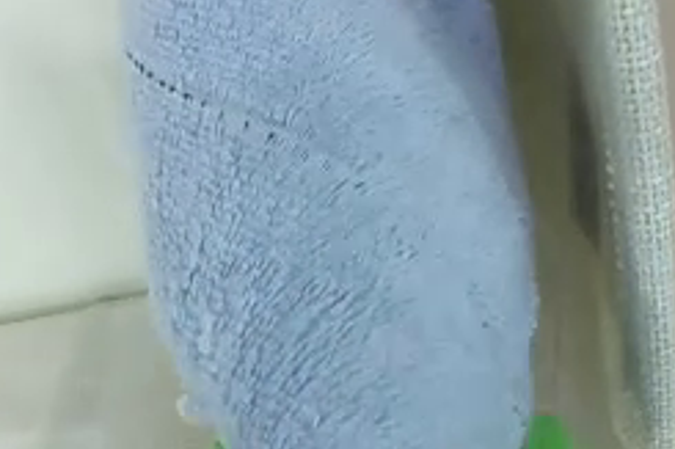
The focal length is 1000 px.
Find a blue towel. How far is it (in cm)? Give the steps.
Location: (337, 221)
Endpoints: (148, 198), (515, 159)
Span in the image = √((515 - 148)² + (198 - 159)²) = 369 px
Actual span ≈ 5.1 cm
Depth = focal length · actual span / span in the image = 1000 · 5.1 / 369 = 13.8 cm
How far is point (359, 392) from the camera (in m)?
0.120
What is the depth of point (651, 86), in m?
0.132
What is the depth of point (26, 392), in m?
0.280
